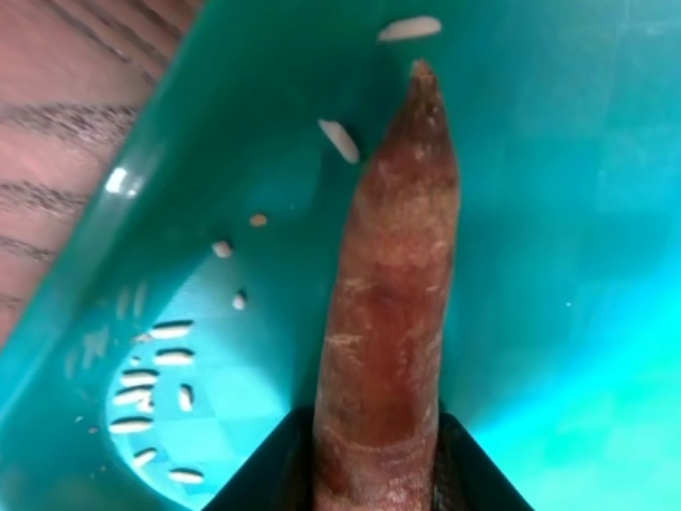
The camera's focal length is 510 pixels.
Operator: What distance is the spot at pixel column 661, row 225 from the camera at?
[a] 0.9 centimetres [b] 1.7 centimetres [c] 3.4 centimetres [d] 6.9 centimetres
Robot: d
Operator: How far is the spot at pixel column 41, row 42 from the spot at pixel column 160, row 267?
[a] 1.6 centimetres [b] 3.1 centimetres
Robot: b
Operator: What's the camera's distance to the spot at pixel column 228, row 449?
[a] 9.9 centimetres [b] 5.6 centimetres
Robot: a
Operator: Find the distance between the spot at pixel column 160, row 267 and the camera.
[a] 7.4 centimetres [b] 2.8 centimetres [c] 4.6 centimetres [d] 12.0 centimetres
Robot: a
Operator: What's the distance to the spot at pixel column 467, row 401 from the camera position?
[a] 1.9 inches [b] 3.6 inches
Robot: b
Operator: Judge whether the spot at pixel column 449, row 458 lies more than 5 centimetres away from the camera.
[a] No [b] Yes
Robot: b
